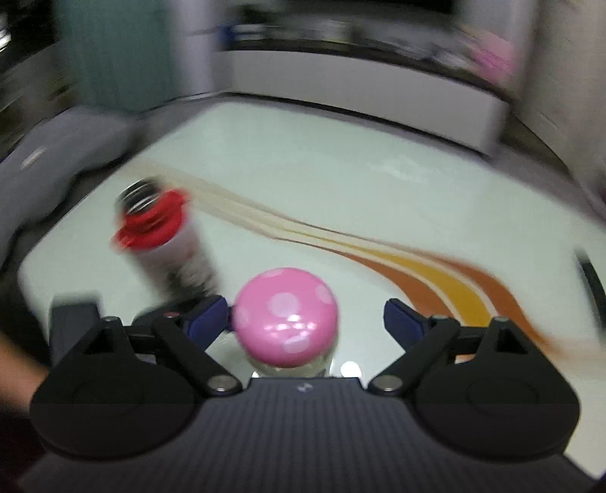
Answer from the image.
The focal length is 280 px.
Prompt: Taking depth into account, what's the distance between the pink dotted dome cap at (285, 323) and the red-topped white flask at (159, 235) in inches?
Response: ~5.3 inches

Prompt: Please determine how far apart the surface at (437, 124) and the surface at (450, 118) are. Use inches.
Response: Just about 3.6 inches.

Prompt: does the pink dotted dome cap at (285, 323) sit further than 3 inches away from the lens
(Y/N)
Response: Y

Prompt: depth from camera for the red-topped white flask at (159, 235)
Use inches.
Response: Approximately 8.3 inches.

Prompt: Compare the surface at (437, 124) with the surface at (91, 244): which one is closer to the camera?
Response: The surface at (91, 244) is closer.

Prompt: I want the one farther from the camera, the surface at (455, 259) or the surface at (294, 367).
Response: The surface at (455, 259) is farther.

